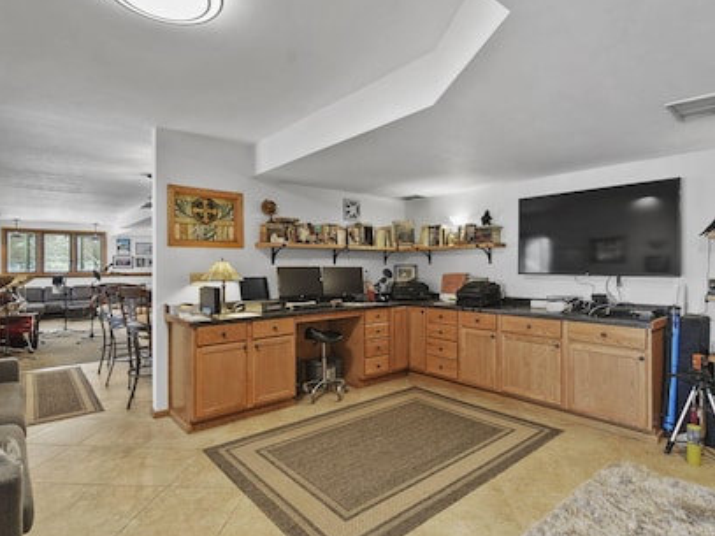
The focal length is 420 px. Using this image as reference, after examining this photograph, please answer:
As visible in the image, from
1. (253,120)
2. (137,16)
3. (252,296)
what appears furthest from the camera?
(252,296)

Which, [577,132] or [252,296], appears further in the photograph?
[252,296]

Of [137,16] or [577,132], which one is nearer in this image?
[137,16]

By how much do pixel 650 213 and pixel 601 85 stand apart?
1.84 metres

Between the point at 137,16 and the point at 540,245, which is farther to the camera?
the point at 540,245

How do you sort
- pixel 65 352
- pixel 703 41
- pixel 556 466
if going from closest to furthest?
pixel 703 41 < pixel 556 466 < pixel 65 352

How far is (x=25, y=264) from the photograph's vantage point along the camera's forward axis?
35.4 feet

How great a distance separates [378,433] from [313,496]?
94 cm

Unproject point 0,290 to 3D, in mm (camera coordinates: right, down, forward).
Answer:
(-5087, 308, 6369)

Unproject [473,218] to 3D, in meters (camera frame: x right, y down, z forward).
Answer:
(1.42, -0.60, 5.02)

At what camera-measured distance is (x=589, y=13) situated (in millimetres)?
1536

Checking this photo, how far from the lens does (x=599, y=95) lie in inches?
90.2

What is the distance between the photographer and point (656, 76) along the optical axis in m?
2.03

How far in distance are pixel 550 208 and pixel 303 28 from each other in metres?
3.07

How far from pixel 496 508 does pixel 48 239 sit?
12.4 metres

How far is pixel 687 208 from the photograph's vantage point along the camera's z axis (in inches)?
132

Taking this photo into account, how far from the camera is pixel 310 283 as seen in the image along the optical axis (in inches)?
182

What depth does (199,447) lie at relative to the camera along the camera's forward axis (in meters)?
3.12

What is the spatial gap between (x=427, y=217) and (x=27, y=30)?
429cm

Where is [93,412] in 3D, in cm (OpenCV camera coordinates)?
(-232, 127, 393)

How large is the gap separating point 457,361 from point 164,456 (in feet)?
9.01

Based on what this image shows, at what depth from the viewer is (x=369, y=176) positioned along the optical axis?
4.35m

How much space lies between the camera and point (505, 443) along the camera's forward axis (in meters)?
3.06
